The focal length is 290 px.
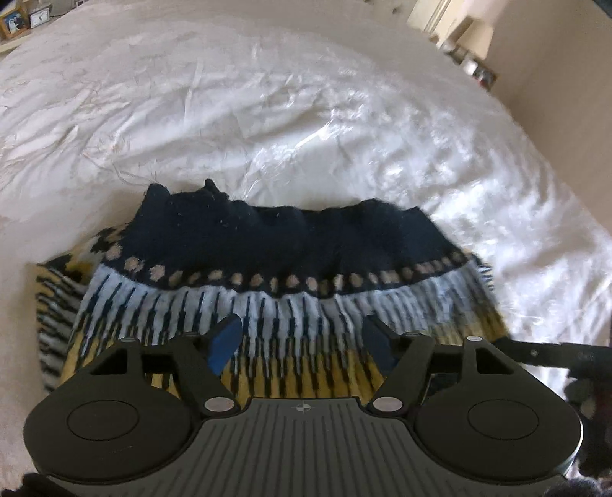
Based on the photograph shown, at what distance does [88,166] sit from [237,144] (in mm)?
161

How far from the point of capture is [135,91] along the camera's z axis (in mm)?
284

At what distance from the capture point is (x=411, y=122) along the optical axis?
0.45 m

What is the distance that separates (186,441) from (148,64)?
19.53 inches

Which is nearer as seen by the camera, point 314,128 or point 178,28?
point 314,128

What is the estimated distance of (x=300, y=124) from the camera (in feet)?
1.09

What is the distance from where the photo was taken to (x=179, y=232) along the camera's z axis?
19.0cm

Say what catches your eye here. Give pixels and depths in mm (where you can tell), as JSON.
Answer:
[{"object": "small knitted sweater", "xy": [267, 275], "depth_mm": 207}, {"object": "white crinkled bedspread", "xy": [306, 114], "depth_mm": 350}, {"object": "wall", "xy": [554, 77]}]

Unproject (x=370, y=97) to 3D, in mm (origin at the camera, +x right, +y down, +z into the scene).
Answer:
(122, -286, 453)

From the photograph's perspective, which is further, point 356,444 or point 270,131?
point 270,131

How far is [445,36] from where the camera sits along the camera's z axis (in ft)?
3.56

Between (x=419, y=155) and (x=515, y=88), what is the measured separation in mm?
1807

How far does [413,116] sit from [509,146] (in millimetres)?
411

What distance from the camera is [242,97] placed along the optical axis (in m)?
0.34

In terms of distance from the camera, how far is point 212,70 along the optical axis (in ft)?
1.17

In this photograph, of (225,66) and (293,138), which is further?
(225,66)

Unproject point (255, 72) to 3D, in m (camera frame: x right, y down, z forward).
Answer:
(-0.076, -0.293, 0.385)

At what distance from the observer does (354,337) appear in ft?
0.65
